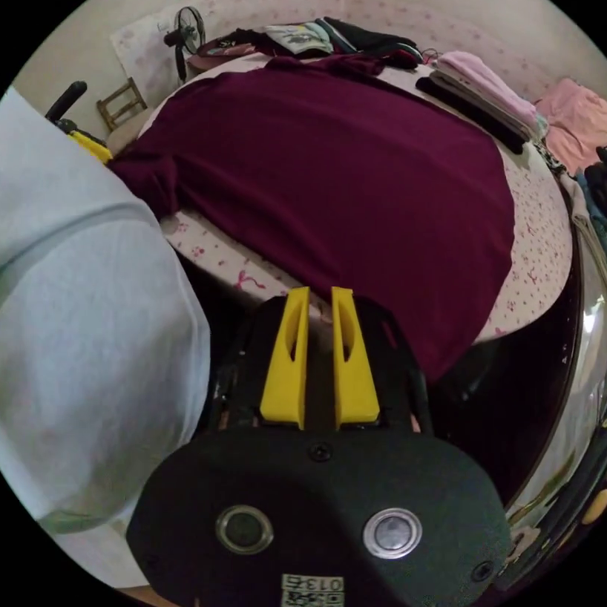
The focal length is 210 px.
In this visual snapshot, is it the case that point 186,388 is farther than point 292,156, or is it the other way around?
point 292,156

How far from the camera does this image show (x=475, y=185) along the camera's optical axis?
0.231m

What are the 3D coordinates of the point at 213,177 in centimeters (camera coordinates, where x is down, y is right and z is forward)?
(-16.7, -12.5, 23.7)

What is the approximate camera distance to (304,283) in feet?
0.674

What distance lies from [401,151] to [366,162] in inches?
2.96

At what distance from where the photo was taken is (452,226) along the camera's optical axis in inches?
8.31

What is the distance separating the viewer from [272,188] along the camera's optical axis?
22.9cm

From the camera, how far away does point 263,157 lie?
24.4 cm

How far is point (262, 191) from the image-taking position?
22.9cm

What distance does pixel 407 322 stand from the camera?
18.9 cm

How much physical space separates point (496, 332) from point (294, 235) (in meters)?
0.269

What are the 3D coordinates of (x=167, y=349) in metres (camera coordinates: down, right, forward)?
(0.036, -0.103, 0.137)

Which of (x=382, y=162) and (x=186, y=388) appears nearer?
(x=186, y=388)

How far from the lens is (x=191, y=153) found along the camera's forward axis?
0.256 metres

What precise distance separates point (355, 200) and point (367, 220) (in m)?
0.030

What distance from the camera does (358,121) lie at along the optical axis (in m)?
0.265

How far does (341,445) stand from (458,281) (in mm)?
230

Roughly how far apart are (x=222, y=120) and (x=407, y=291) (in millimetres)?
420

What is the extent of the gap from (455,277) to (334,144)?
9.71 inches

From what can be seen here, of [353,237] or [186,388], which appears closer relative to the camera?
[186,388]

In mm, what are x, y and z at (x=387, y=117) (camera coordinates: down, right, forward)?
(-347, 153, 272)
